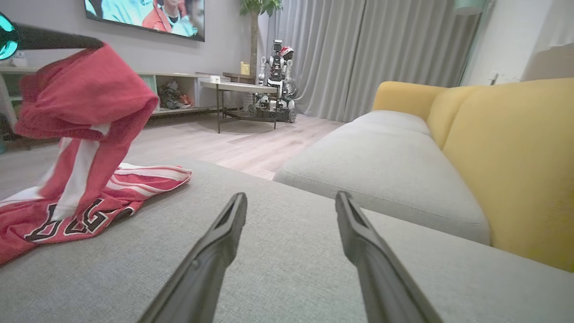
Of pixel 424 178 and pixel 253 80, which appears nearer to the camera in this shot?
pixel 424 178

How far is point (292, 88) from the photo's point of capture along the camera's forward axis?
3.399 meters

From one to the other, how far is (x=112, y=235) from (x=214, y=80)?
6.656 ft

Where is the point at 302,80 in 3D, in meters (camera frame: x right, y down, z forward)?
(0.260, -1.339, 3.720)

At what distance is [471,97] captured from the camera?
42.06 inches

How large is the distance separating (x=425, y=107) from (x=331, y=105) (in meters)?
1.574

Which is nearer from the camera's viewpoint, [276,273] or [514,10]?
[276,273]

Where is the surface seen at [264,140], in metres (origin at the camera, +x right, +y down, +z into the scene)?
(-0.211, -0.189, 2.113)

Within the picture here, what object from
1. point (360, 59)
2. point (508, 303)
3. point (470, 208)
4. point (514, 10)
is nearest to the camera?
point (508, 303)

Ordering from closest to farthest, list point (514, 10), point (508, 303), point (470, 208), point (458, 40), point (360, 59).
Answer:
1. point (508, 303)
2. point (470, 208)
3. point (514, 10)
4. point (458, 40)
5. point (360, 59)

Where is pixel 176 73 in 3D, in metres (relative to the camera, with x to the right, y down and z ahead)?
(-1.091, -0.865, 2.195)

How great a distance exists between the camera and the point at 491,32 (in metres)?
1.922

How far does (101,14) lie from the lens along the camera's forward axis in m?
1.625

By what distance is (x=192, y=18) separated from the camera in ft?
7.674

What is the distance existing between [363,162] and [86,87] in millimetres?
637

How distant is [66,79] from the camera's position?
0.229 meters

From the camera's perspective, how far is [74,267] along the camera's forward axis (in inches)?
8.71

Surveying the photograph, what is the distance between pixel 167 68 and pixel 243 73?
963 mm

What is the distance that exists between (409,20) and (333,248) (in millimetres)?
3501

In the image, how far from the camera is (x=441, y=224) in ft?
1.615

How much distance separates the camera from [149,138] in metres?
1.827

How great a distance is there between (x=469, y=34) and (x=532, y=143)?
2995 millimetres

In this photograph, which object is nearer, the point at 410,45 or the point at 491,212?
the point at 491,212
